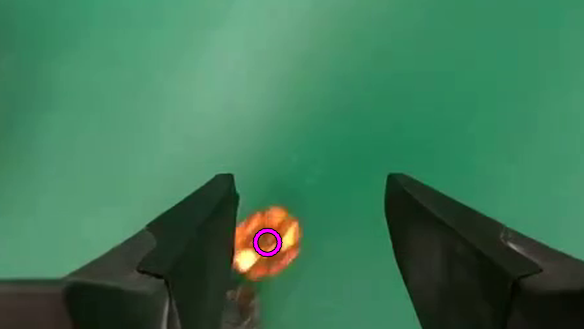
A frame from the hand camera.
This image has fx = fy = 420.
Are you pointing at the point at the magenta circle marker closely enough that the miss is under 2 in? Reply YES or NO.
YES
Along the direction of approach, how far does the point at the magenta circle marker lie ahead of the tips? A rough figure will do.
1 in
